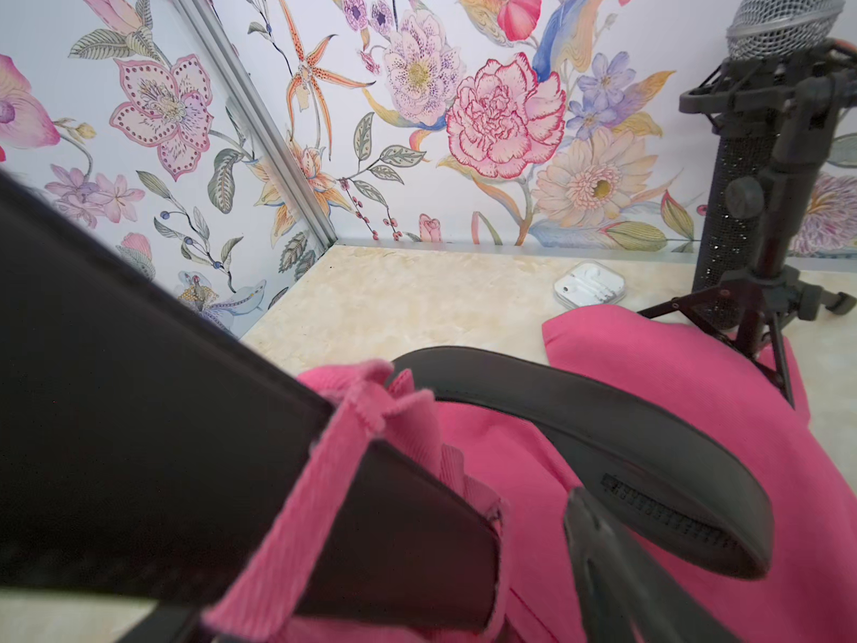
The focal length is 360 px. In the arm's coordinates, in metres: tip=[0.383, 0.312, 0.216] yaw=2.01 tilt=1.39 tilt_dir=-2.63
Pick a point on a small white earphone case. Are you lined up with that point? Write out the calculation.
Small white earphone case: pixel (589, 284)
Where the gripper would land if lowered straight down: below the picture
Gap right in the picture ≈ 0.121 m
Gap up in the picture ≈ 0.277 m
Picture right, in the arm's axes = (cos(yaw), sin(yaw)) = (cos(2.01), sin(2.01)) = (-0.425, 0.905)
Picture up, in the arm's axes = (-sin(yaw), cos(yaw)) = (-0.905, -0.425)
Move = gap right × picture right + gap up × picture up = 0.121 × (-0.425, 0.905) + 0.277 × (-0.905, -0.425) = (-0.302, -0.008) m
New position = tip + move = (0.383, 0.312) + (-0.302, -0.008) = (0.081, 0.304) m
Distance to move = √((-0.302)² + (-0.008)²) = 0.302 m
Lined up (within 0.02 m)? 0.302 ≥ 0.02, so no
